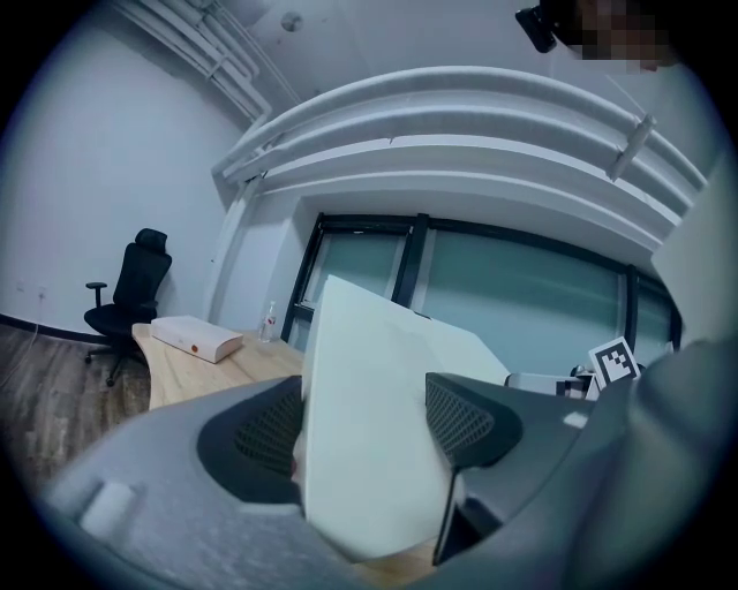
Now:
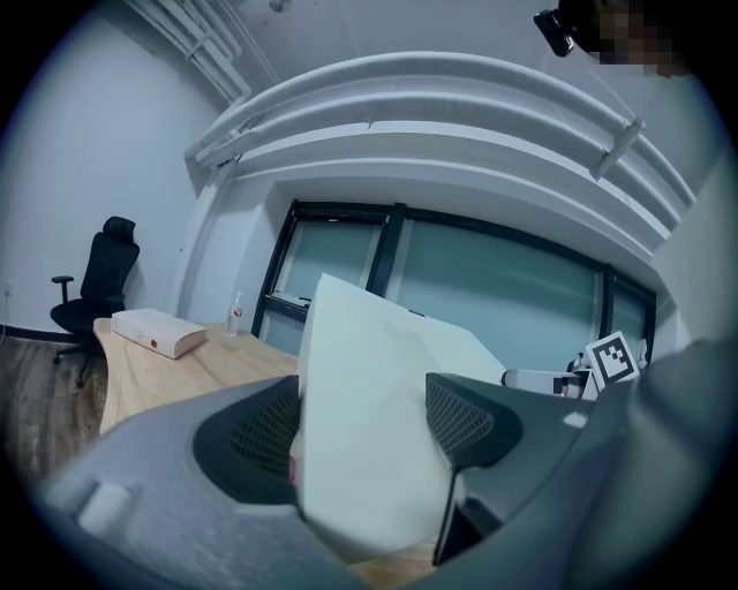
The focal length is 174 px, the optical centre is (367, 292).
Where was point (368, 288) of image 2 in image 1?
[394, 297]
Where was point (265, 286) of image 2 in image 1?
[294, 295]
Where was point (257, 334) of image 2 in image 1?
[287, 340]
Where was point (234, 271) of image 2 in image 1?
[265, 281]
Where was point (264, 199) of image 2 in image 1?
[292, 213]
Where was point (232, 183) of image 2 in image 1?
[259, 198]
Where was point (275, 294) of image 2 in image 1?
[303, 303]
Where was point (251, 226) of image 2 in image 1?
[281, 238]
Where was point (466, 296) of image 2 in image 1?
[490, 303]
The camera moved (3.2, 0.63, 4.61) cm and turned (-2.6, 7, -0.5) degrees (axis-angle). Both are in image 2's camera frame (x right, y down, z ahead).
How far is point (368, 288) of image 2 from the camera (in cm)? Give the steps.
In image 1: (394, 297)
Lens distortion: small
Corrected for the turn = (394, 297) rotated by (2.6, -7, 0.5) degrees = (373, 289)
Disparity in x = 373 - 368 = 5 px, too small to triangulate
Depth ≈ 108.0 cm
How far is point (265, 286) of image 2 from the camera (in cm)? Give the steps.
In image 1: (294, 295)
Lens distortion: too large to triangulate
Depth ≈ 131.8 cm
